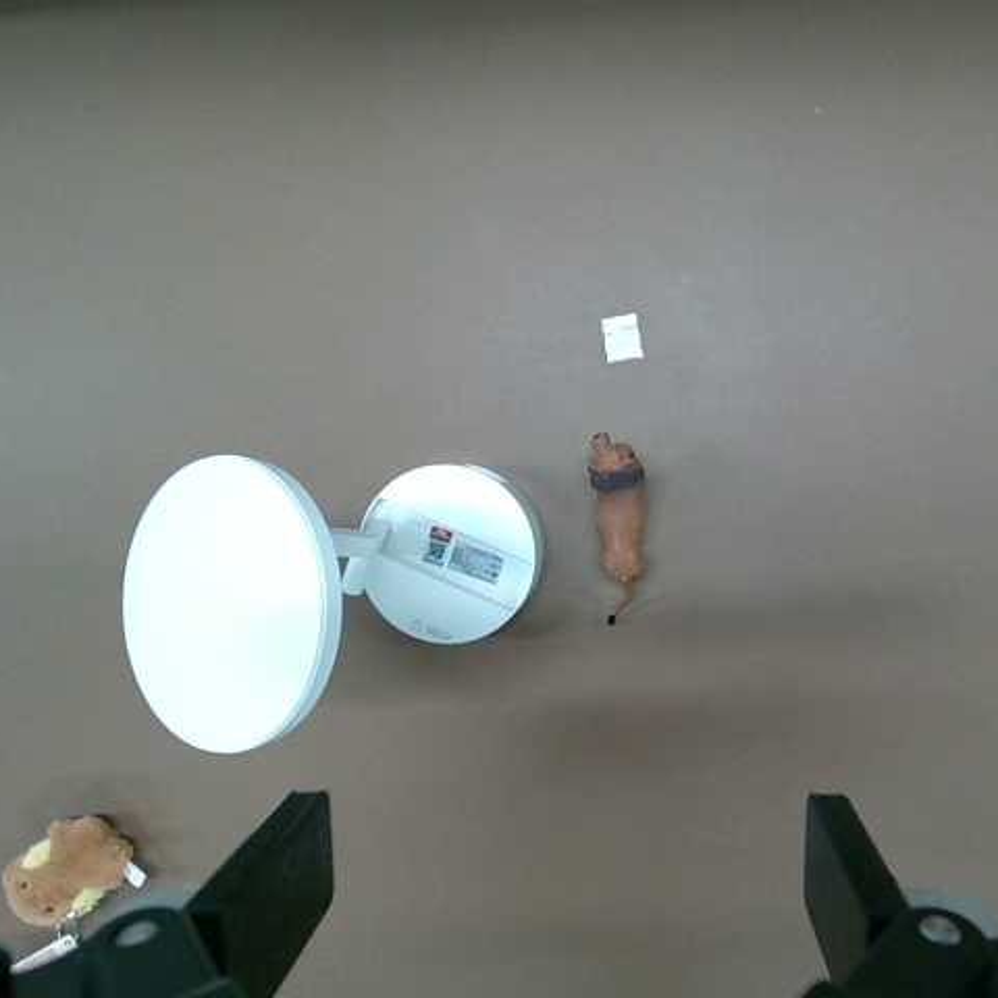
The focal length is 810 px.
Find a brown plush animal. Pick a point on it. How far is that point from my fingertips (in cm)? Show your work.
Where the fingertips would meet: pixel (571, 812), depth ≈ 16.4 cm
Brown plush animal: pixel (67, 868), depth ≈ 55.2 cm
Forward = object depth − fingertip depth = 55.2 − 16.4 = 38.8 cm
Right of the fingertips ≈ -37.3 cm
Down from the fingertips ≈ 18.6 cm
Total distance = √(forward² + right² + down²) = √(38.8² + (-37.3)² + 18.6²) = 56.9 cm
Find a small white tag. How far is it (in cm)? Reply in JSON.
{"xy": [622, 337], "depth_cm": 53.6}
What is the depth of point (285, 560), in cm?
30.3
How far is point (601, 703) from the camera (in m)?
0.556
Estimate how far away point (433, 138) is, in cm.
53.2
